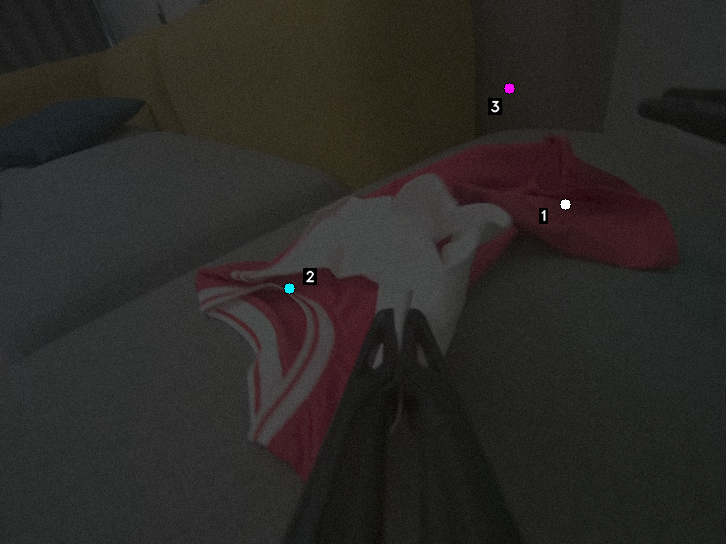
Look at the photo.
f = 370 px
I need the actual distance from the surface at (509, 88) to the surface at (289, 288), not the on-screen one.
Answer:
68.0 centimeters
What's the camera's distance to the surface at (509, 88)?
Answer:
73.3 centimeters
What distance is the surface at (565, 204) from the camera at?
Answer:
30.8 centimeters
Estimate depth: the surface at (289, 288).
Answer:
30.0 centimeters
